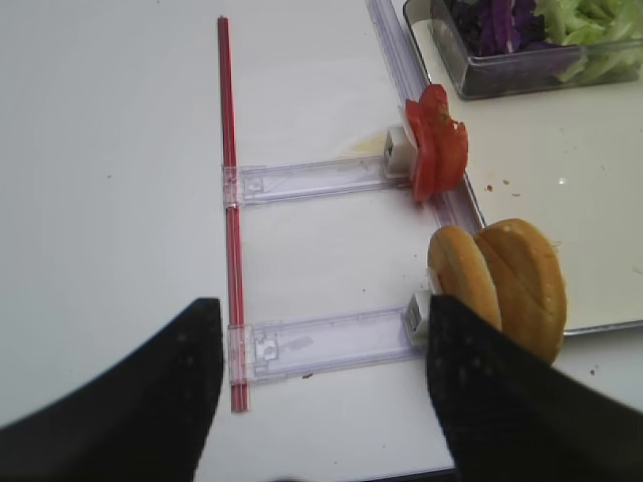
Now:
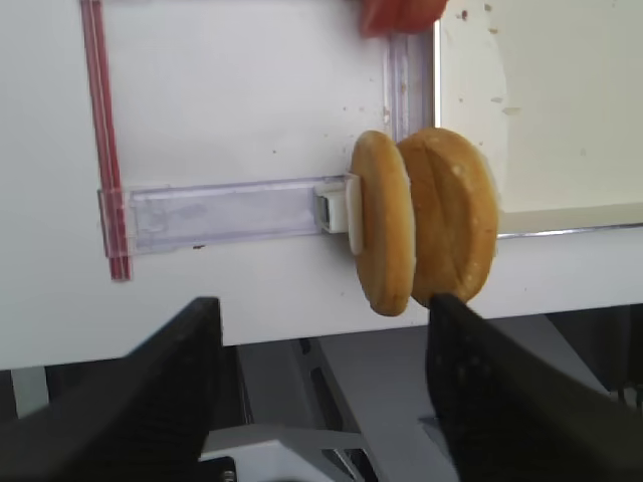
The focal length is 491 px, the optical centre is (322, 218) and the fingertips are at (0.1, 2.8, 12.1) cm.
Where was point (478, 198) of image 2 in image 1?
[530, 236]
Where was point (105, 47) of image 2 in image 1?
[240, 233]
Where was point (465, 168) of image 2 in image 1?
[513, 224]
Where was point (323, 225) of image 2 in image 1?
[413, 335]
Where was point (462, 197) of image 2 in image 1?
[518, 241]
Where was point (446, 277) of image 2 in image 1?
[530, 315]
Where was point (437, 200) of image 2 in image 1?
[503, 264]
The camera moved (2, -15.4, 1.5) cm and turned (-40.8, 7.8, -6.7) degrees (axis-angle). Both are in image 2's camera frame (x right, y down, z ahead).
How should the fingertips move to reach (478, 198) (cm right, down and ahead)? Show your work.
Same point in image 1: (530, 236)
Lens distortion: small
Without the rotation = (530, 236) rotated by (40.8, -7.8, 6.7) degrees = (513, -134)
Disparity in y = -134 - 198 = -332 px
Pixels from centre = -134 - 218 = -352 px
Depth = (focal length * move down - pixels from centre * move ahead) / disparity = (491 * (-15.4) - (-352) * 1.5) / (-332) = (-7561.4 - (-528)) / (-332) = -7033.4 / (-332) = 21.2 cm
Right of the camera = (x - centre x) * depth / focal length = (478 - 322) * 21.2 / 491 = 6.7 cm
Down from the camera = (y - centre y) * depth / focal length = (198 - 218) * 21.2 / 491 = -0.9 cm
From the fingertips = (right, down, depth) - fingertips = (6.7, -0.9, 21.2) - (0.1, 2.8, 12.1) = (6.6, -3.7, 9.1) cm
Would closing now pinch that exact spot? no
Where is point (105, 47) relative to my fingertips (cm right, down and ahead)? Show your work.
Same point in image 1: (240, 233)
Lens distortion: small
Without the rotation = (240, 233) rotated by (40.8, -7.8, 6.7) degrees = (154, -209)
Disparity in y = -209 - 47 = -256 px
Pixels from centre = -209 - 218 = -427 px
Depth = (focal length * move down - pixels from centre * move ahead) / disparity = (491 * (-15.4) - (-427) * 1.5) / (-256) = (-7561.4 - (-640.5)) / (-256) = -6920.9 / (-256) = 27.0 cm
Right of the camera: about -11.8 cm
Down from the camera: about -9.3 cm
From the fingertips = (right, down, depth) - fingertips = (-11.8, -9.3, 27.0) - (0.1, 2.8, 12.1) = (-11.9, -12.1, 14.9) cm
Would closing now pinch that exact spot? no
